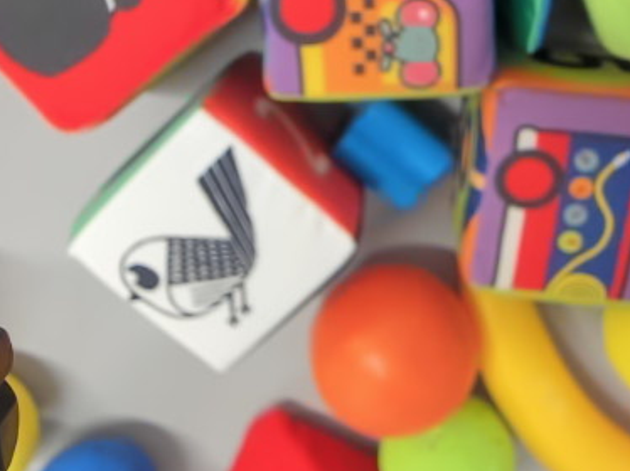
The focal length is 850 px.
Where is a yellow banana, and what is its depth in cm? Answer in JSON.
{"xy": [570, 416], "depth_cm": 37.9}
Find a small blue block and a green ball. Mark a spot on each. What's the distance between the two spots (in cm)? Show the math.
Small blue block: at (393, 152), depth ≈ 34.7 cm
Green ball: at (448, 466), depth ≈ 36.7 cm
Offset across the image ≈ 13.7 cm
Depth offset = 36.7 - 34.7 = 2.0 cm
Total distance = √(offset across the image² + depth offset²) = √(13.7² + 2.0²) = 13.8 cm
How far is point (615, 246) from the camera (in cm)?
30.5
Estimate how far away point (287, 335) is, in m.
0.41
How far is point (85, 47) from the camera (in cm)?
28.7
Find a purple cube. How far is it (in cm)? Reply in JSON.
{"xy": [583, 194], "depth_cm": 30.0}
